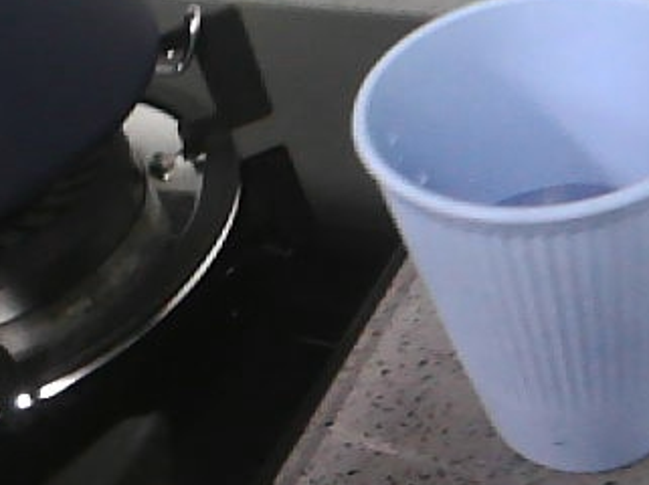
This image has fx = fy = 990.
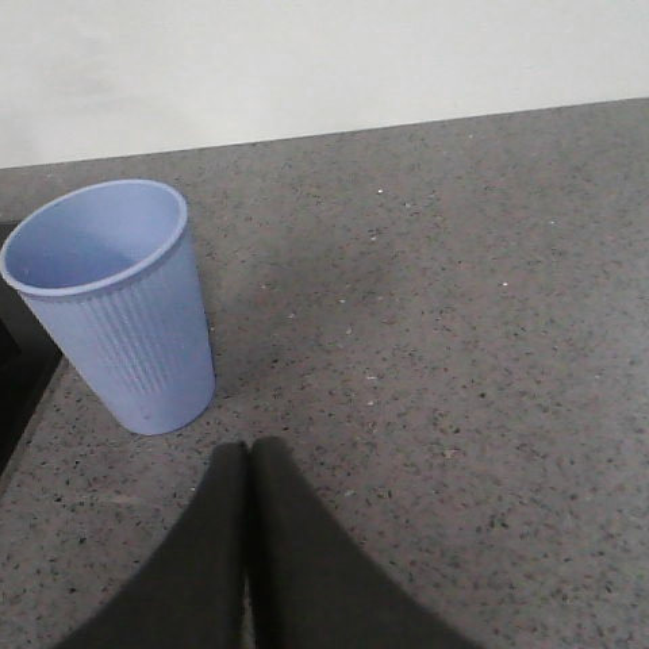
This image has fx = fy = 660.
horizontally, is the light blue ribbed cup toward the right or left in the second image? left
